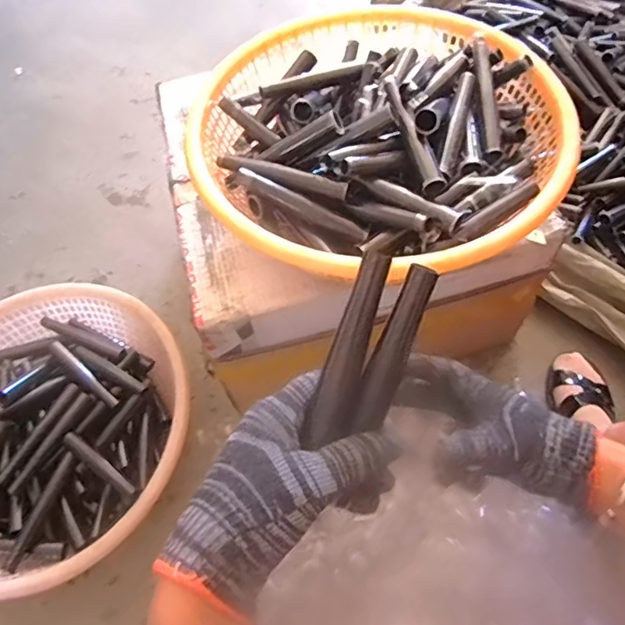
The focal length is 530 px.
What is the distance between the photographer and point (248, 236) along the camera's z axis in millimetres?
485

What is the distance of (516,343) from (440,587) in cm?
42.9

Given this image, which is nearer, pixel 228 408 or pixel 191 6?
pixel 228 408

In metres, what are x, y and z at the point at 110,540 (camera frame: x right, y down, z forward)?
(-0.243, 0.270, 0.666)

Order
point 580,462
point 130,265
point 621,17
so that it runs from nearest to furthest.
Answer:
point 580,462 → point 130,265 → point 621,17

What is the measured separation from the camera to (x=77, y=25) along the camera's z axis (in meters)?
1.28

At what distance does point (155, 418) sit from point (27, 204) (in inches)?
23.17

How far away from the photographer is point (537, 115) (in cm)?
57.9

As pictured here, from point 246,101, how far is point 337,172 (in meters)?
0.17

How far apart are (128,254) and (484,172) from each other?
695mm

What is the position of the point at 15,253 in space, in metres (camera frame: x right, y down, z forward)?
(-0.572, -0.119, 1.018)

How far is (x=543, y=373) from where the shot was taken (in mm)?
814

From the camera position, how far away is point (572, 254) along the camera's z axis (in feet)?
2.85

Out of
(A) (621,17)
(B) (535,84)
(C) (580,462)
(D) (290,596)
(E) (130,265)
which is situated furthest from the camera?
(A) (621,17)

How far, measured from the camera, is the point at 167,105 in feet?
2.52

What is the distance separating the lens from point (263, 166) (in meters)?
0.54

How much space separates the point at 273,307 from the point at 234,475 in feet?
1.07

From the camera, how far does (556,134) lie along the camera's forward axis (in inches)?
21.35

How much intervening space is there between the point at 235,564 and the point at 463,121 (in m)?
0.48

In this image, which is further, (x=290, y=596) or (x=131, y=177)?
(x=131, y=177)

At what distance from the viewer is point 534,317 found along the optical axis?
0.87 meters

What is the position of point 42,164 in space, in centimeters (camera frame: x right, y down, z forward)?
(-57.4, -31.9, 110.6)
